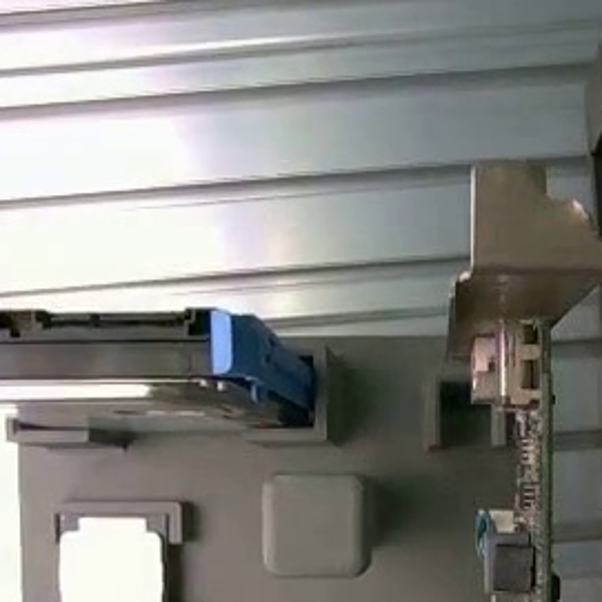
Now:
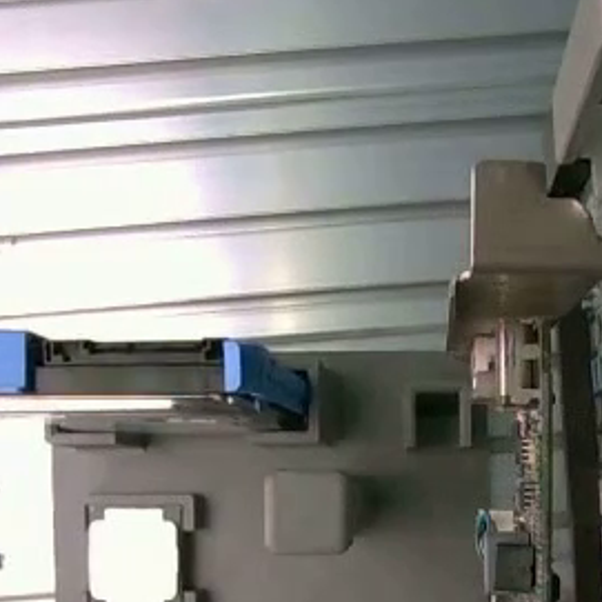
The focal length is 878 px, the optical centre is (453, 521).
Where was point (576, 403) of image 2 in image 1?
out of view
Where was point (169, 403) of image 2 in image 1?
[145, 389]
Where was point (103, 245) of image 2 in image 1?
[78, 214]
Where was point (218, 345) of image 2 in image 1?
[204, 316]
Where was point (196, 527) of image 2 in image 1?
[184, 539]
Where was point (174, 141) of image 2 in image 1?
[158, 94]
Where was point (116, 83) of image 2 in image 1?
[93, 27]
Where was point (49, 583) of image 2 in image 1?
out of view
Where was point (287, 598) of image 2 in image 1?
out of view
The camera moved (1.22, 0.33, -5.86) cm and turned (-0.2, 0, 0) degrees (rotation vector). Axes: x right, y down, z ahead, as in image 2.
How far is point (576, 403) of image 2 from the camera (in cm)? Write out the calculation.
Same point in image 1: out of view, so can't triangulate
Depth by eye ≈ 42.4 cm
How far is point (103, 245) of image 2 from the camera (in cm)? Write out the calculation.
Same point in image 1: (78, 214)
Lens distortion: small
With the camera's turn undone = (78, 214) rotated by (0.2, 0, 0) degrees = (78, 211)
Parallax in y = 211 - 245 = -34 px
Pixels from centre = 211 - 521 = -310 px
Depth = (focal length · move down - pixels from centre · move ahead) / parallax = (878 · 0.33 - (-310) · (-5.86)) / (-34) = (289.74 - 1816.6) / (-34) = -1526.86 / (-34) = 44.9 cm
